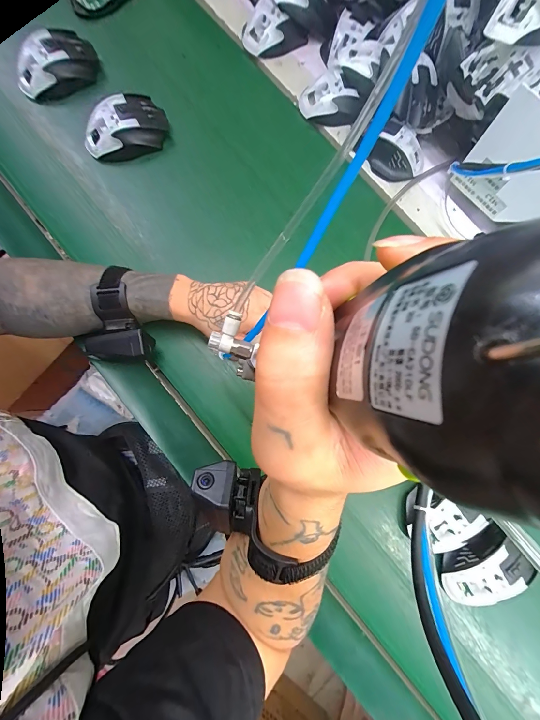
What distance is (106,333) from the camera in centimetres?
33.8

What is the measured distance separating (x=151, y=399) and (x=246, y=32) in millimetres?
561

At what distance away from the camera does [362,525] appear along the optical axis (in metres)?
0.367

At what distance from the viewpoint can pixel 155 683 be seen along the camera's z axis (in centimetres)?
18.2

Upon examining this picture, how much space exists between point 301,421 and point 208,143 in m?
0.583

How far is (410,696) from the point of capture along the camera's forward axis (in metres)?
0.328

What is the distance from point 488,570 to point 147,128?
695 millimetres

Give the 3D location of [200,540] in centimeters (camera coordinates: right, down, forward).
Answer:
(-10.6, 27.2, 45.3)

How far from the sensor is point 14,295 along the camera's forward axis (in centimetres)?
30.2

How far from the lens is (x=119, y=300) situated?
1.051 ft

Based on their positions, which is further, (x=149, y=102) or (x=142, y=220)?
(x=142, y=220)

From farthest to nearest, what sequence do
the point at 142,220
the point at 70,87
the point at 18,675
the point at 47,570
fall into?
the point at 142,220
the point at 70,87
the point at 47,570
the point at 18,675

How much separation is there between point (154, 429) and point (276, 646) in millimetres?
237

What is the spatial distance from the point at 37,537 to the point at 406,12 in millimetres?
755

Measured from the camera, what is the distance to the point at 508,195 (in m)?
0.380

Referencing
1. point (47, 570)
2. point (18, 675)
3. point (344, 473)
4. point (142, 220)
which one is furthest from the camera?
point (142, 220)

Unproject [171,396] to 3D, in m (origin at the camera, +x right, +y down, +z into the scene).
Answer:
(-0.123, 0.045, 0.373)

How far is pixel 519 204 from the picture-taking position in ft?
1.260

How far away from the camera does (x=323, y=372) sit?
0.079 metres

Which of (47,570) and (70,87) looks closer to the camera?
(47,570)

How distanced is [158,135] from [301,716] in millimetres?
1451

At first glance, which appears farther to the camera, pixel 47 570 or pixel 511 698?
pixel 511 698

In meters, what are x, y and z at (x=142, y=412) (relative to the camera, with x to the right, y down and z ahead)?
(-0.153, 0.063, 0.361)
